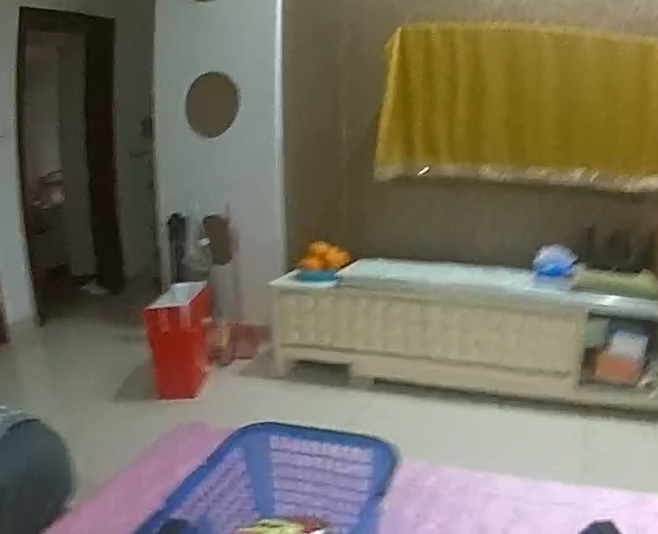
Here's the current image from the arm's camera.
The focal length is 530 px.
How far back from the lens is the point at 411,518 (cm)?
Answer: 47.3 centimetres
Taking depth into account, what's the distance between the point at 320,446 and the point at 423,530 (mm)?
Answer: 135 millimetres
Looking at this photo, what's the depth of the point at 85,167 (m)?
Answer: 3.008 metres
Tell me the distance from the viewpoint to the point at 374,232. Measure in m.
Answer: 1.883 metres
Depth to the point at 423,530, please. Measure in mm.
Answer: 454 millimetres
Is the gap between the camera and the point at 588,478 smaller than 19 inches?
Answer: no
